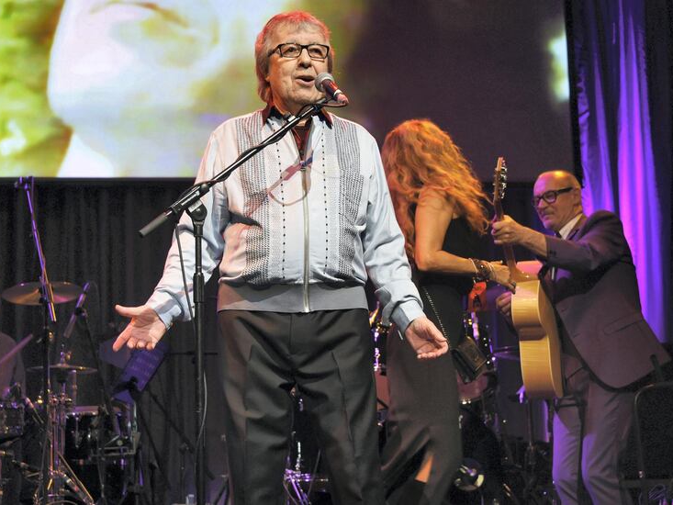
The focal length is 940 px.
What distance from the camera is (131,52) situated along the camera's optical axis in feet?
20.0

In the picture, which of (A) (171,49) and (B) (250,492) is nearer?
(B) (250,492)

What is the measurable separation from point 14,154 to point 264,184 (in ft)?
12.8

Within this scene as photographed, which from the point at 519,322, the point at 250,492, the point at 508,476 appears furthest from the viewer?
the point at 508,476

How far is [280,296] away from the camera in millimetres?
2518

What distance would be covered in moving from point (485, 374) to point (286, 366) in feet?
9.93

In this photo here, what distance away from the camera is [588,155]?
6525 mm

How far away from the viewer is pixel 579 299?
15.0ft

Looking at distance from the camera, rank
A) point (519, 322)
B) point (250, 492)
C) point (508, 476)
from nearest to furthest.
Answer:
point (250, 492) → point (519, 322) → point (508, 476)

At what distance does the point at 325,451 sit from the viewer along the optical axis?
8.18ft

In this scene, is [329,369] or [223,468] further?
[223,468]

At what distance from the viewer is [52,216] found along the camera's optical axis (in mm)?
6644

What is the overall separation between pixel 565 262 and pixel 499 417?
1655 millimetres

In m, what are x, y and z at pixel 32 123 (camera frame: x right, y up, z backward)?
(-1.94, 0.82, -6.04)

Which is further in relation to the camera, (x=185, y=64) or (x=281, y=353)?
(x=185, y=64)

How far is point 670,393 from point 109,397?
11.2 ft

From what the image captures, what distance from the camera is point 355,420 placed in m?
2.49

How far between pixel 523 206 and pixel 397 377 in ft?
12.0

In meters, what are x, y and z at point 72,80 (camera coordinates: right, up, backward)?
(-1.70, 1.10, -6.06)

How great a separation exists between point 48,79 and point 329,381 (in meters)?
4.27

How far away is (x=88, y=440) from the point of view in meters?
6.08

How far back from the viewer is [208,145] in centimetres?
276

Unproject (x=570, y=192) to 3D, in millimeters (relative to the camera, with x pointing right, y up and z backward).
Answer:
(1240, 318, -5000)
